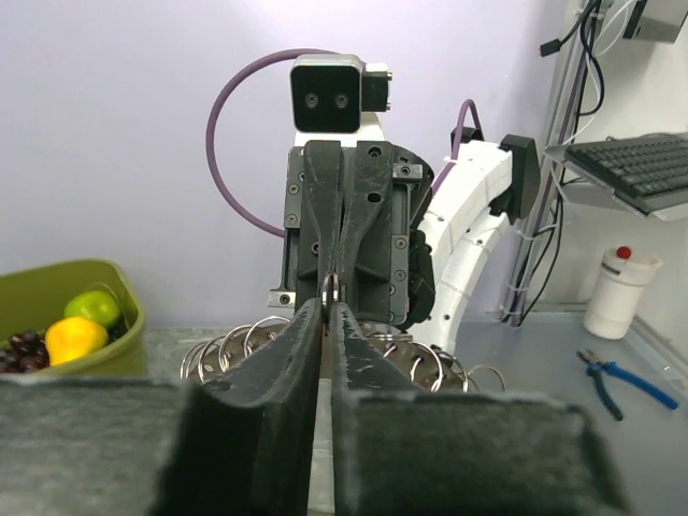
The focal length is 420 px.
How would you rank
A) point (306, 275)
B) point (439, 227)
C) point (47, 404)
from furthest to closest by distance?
point (439, 227), point (306, 275), point (47, 404)

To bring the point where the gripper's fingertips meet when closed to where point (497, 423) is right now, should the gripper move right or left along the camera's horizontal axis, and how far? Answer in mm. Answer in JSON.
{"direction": "right", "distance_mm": 18}

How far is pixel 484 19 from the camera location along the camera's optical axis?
639 mm

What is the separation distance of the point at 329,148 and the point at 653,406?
705mm

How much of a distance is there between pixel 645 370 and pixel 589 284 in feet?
0.84

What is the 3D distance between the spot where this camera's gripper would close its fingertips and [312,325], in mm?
31

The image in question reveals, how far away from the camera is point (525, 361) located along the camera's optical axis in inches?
28.89

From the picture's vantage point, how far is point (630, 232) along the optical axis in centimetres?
88.6

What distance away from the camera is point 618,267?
0.75 metres

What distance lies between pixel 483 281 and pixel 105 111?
0.73 meters

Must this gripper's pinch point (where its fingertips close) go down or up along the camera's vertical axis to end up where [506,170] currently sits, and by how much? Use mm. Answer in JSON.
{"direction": "up", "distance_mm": 118}

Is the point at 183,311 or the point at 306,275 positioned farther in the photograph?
the point at 183,311

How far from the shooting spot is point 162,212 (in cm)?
74.2

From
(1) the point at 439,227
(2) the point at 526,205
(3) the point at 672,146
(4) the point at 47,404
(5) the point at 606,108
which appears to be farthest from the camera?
(5) the point at 606,108

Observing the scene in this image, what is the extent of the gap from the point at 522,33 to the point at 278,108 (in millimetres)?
401

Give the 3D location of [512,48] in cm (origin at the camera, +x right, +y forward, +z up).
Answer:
(26.9, 66.0, 33.5)

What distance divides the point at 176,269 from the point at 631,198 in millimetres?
733

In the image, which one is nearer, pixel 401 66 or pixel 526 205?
pixel 526 205

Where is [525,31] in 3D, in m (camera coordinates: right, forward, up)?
(0.285, 0.650, 0.358)

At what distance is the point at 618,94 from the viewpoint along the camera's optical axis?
2.396 feet

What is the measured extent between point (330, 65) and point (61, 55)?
0.60 meters

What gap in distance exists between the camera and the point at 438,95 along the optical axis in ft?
2.25

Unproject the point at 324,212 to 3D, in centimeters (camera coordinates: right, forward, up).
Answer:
(-0.9, 20.4, 2.3)

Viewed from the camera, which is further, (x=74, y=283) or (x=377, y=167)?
(x=74, y=283)

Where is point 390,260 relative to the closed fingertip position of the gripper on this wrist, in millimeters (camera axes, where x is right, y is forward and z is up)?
(32, 81, 18)

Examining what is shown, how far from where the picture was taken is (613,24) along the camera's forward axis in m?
0.56

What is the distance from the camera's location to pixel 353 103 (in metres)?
0.25
